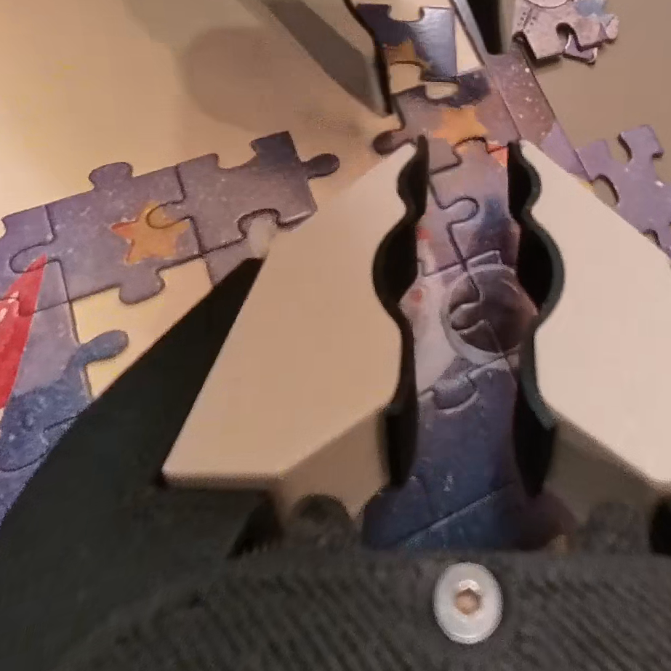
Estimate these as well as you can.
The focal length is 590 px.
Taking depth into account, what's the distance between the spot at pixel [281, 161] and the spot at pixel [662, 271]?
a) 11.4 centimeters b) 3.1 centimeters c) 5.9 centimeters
a)
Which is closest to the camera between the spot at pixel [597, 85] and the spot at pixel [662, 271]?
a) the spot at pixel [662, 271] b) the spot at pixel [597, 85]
a)
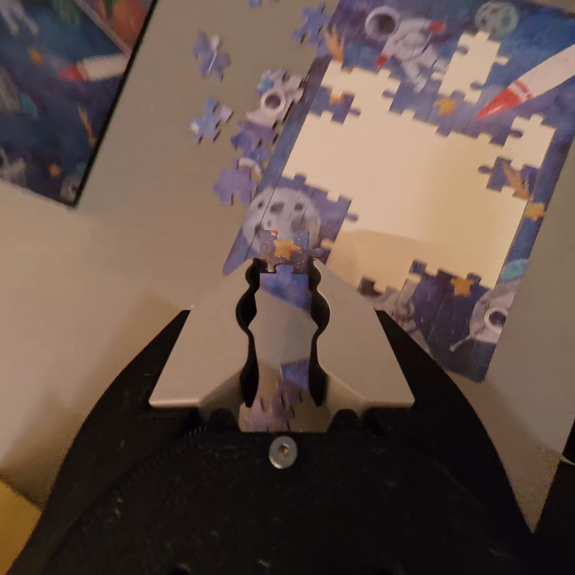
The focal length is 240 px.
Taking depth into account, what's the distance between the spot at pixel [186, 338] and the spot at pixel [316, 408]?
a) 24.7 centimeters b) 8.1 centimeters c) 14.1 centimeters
c)
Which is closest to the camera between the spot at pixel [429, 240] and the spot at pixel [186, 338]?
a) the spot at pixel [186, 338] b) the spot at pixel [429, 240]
a)
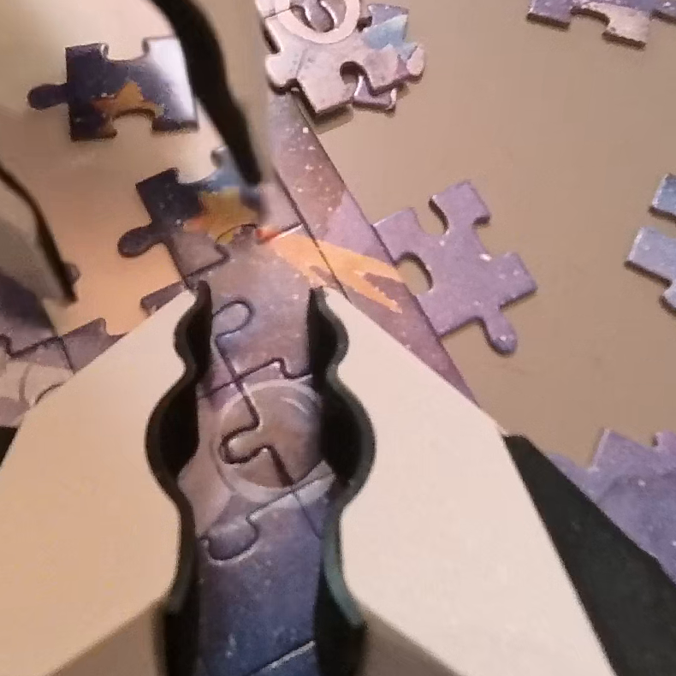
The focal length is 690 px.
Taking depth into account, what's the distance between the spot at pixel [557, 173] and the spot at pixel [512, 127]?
1.6 centimeters
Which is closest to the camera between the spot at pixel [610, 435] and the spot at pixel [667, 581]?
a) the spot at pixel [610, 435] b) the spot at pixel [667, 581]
b)
